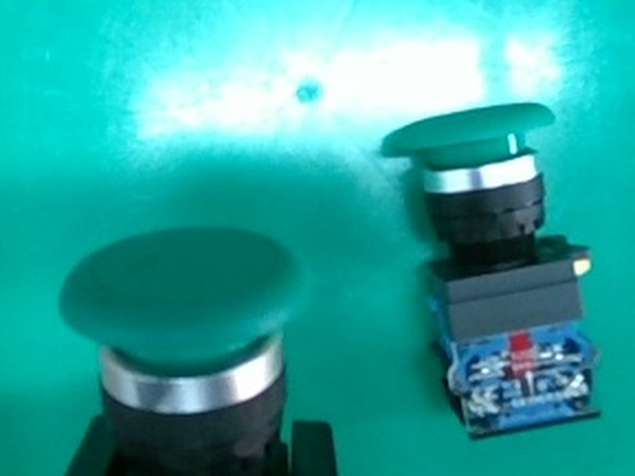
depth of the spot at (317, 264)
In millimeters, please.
approx. 239 millimeters

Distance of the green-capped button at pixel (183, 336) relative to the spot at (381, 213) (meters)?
approx. 0.119 meters

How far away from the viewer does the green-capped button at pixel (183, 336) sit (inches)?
approx. 5.0 inches

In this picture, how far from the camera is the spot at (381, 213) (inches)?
approx. 9.3 inches

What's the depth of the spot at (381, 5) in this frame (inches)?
approx. 9.1 inches

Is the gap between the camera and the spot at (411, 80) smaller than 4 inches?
no

